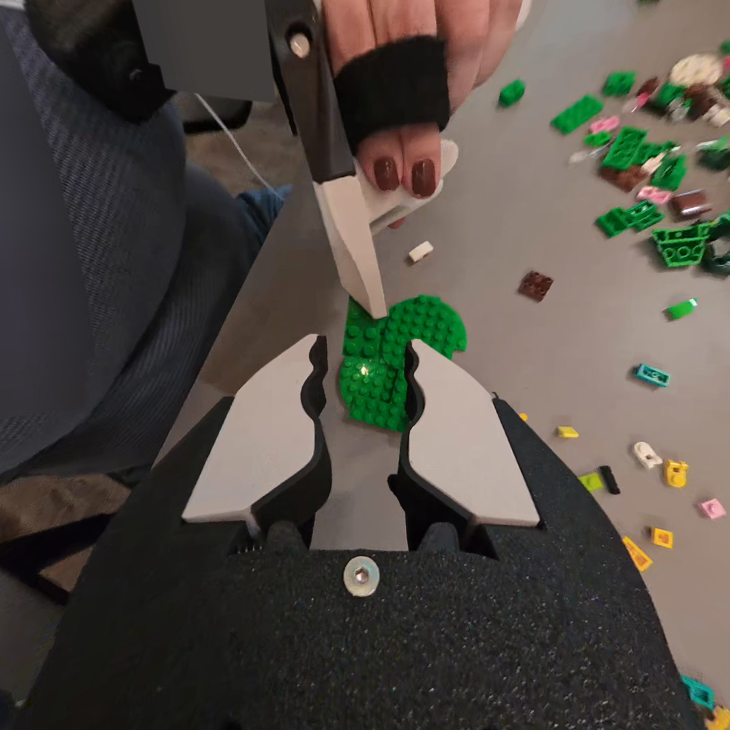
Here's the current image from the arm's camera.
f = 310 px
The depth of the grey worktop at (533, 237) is 218 mm.
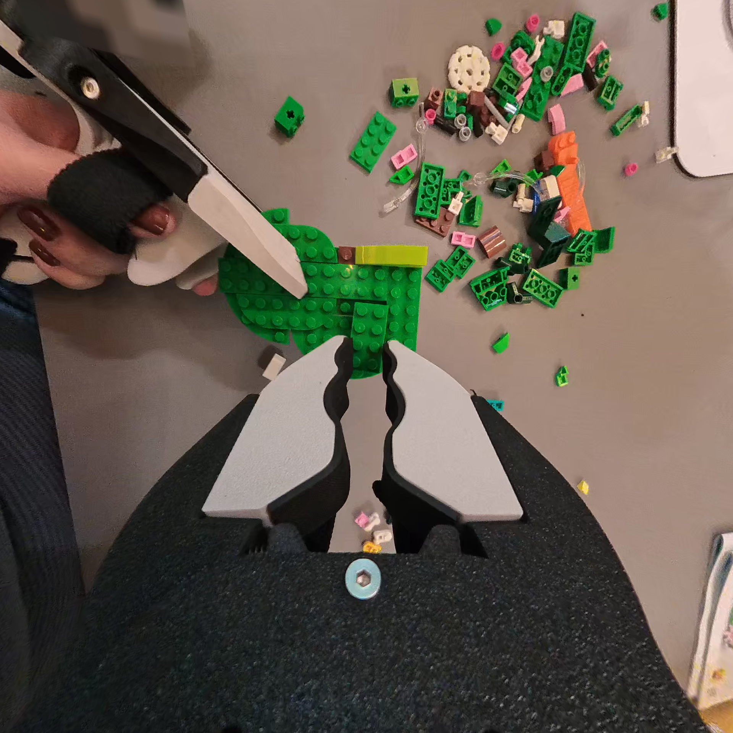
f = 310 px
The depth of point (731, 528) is 310 mm.
